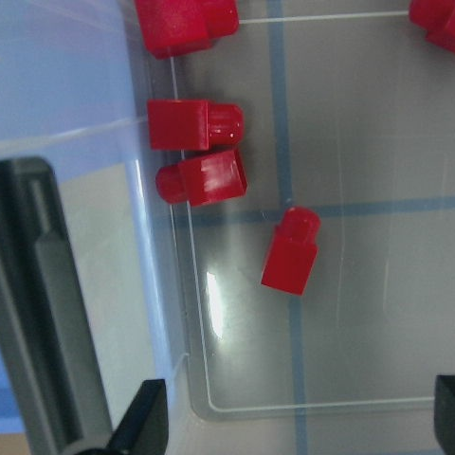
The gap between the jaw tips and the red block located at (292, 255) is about 15 cm.
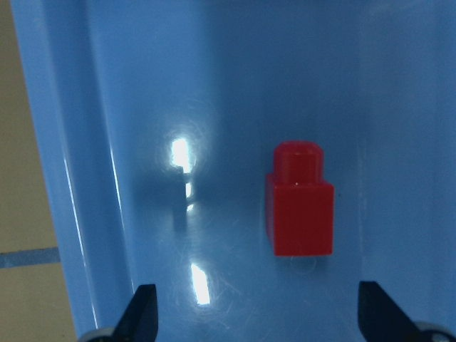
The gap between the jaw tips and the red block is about 5 cm.
